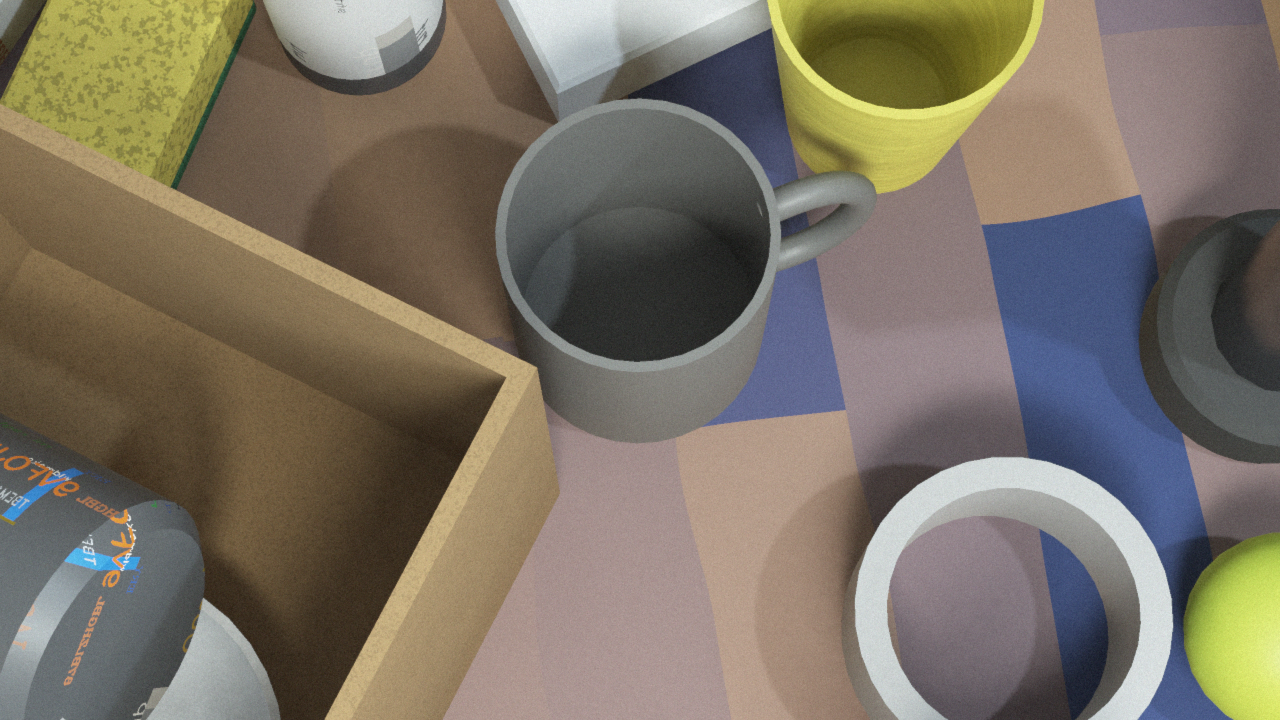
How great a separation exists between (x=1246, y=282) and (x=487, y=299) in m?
0.244

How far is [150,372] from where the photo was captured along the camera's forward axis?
29.19 inches

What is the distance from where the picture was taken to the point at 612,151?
697mm

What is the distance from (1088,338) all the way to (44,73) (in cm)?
35.2

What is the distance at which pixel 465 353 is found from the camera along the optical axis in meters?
0.571

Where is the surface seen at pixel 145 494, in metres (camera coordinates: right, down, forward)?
(-0.137, 0.037, 0.627)

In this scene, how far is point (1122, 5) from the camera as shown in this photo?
776 millimetres

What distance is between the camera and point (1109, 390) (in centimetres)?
74.3

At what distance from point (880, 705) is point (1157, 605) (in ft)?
0.289

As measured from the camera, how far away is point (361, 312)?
22.90 inches

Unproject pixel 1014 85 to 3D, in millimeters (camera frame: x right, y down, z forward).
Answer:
(127, -93, 769)

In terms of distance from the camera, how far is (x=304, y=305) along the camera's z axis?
0.611 meters

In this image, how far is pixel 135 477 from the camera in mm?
733

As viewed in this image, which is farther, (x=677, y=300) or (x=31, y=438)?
(x=677, y=300)

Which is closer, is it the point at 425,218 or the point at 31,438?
the point at 31,438

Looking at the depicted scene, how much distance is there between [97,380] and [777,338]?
8.80 inches

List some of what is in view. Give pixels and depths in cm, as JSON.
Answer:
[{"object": "cup", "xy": [895, 75], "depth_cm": 76.5}]
